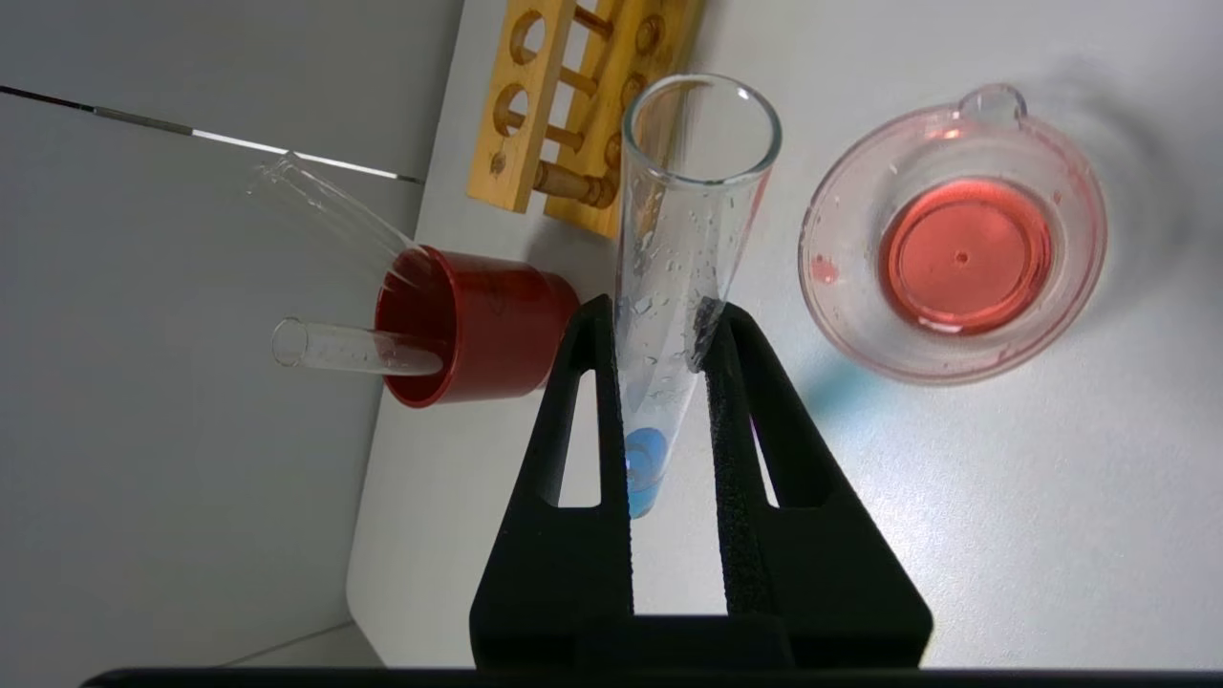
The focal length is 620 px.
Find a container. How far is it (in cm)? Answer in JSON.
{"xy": [840, 286], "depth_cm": 25.0}
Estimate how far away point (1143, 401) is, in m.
0.192
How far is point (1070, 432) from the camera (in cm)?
20.4
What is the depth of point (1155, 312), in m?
0.189
